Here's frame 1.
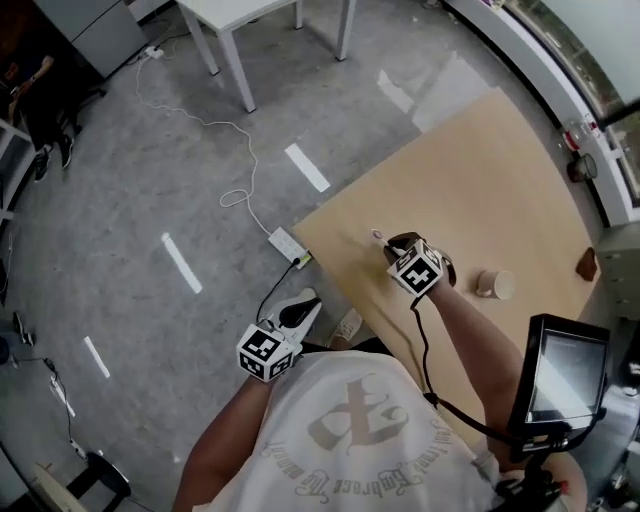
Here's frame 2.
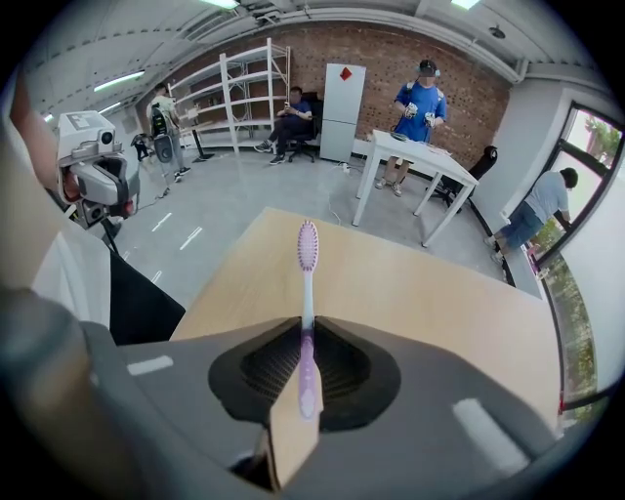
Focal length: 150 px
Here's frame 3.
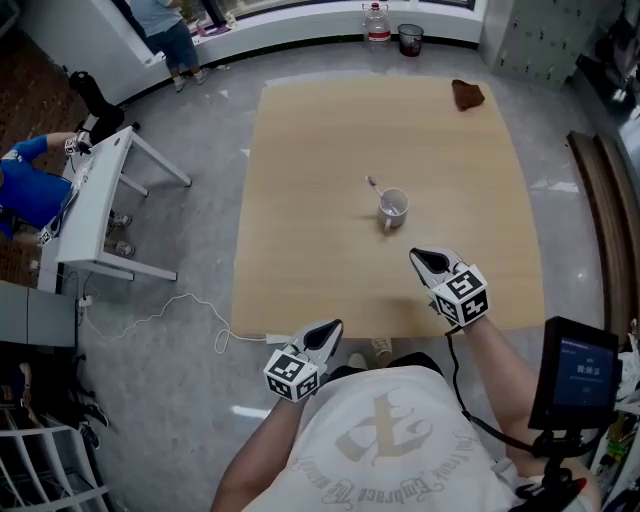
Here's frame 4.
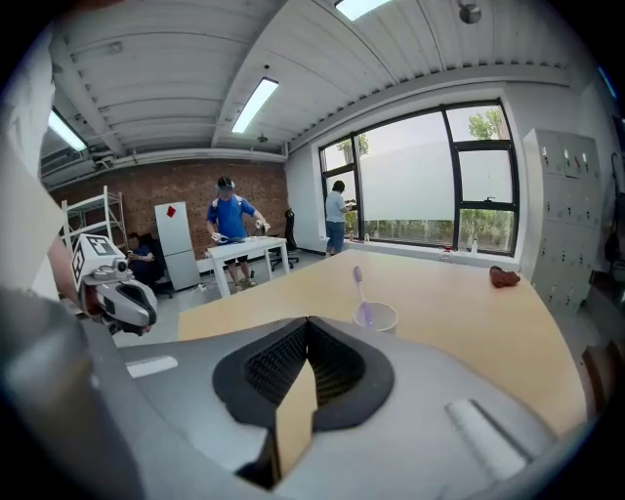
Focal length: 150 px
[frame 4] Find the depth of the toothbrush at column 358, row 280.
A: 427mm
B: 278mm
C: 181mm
B
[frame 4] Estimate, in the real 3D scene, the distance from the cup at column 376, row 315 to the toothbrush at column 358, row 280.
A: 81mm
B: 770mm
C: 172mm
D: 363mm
A
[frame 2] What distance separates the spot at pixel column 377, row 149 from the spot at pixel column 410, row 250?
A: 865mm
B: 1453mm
A
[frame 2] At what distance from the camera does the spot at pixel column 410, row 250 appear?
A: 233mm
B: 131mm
A
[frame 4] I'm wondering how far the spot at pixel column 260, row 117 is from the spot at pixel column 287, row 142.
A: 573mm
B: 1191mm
B
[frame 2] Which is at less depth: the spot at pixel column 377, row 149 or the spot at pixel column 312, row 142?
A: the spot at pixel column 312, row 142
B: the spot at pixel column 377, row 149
B
